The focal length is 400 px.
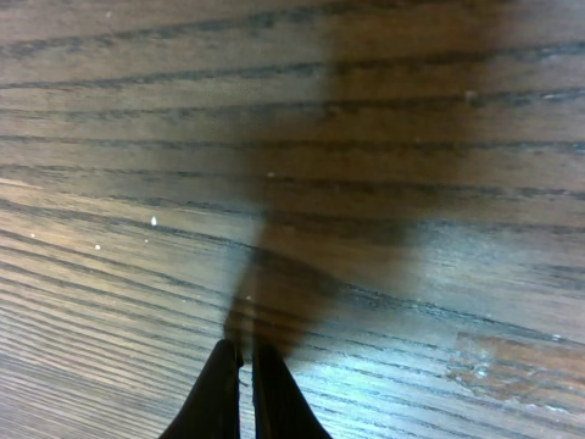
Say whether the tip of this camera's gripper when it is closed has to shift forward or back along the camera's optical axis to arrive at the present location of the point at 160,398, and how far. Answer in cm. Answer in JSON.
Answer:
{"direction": "forward", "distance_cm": 2.4}

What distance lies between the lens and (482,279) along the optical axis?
0.235ft

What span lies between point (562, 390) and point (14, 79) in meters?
0.121

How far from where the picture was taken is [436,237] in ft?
0.226

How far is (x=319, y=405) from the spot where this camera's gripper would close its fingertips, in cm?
2.2

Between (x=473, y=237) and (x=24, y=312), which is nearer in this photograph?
(x=473, y=237)

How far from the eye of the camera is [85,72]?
6.6 centimetres

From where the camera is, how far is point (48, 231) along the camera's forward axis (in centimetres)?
9.0

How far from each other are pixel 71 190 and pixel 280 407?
61 millimetres

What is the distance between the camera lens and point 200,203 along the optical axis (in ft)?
0.249

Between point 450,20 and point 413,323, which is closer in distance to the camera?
point 450,20

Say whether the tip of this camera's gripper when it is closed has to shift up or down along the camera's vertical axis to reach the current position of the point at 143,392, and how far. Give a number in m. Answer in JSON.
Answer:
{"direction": "down", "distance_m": 0.019}

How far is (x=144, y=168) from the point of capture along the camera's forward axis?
0.074 meters

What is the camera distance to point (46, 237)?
0.091 metres

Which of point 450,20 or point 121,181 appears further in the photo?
point 121,181

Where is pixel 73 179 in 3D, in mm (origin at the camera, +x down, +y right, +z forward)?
(-8, -46, 80)

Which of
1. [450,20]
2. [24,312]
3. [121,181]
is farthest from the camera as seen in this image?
[24,312]

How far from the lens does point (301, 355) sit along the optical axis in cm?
9.3

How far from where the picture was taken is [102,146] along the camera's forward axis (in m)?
0.073

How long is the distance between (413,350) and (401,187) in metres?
0.038

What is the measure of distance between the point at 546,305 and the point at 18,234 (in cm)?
11.5

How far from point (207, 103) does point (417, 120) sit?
3.3 cm

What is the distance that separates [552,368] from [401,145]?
0.175ft

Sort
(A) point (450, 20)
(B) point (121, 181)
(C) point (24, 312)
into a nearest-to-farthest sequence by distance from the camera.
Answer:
(A) point (450, 20) → (B) point (121, 181) → (C) point (24, 312)

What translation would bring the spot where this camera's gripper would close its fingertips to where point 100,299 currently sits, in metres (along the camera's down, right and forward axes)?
(-0.013, -0.042, 0.005)

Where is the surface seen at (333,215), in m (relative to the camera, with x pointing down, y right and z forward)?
(-0.001, 0.007, 0.071)

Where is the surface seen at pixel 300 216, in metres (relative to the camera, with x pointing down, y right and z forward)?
(-0.001, 0.001, 0.073)
